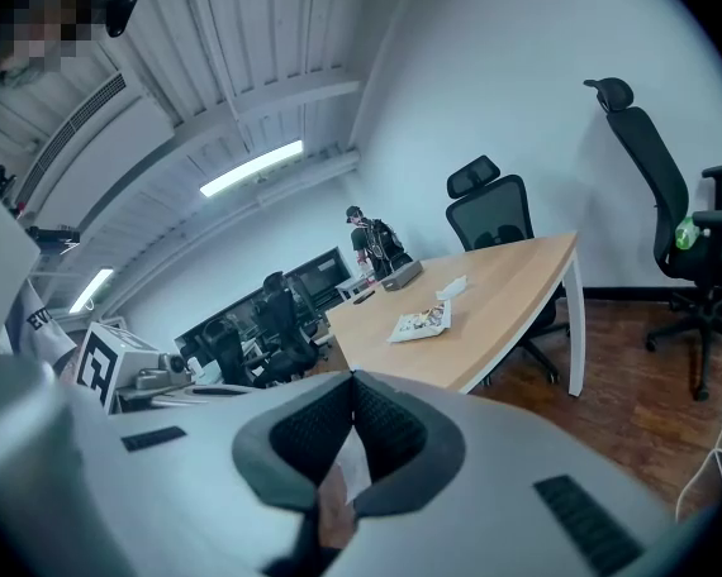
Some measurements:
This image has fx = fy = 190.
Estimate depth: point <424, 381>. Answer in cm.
About 30 centimetres from the camera.
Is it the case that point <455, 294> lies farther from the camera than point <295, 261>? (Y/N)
N
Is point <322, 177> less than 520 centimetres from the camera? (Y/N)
Y
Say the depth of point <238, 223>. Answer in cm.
Its depth is about 283 centimetres.
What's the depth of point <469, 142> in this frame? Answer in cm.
Estimated at 117 centimetres.
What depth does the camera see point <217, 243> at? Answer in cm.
Approximately 277 centimetres.
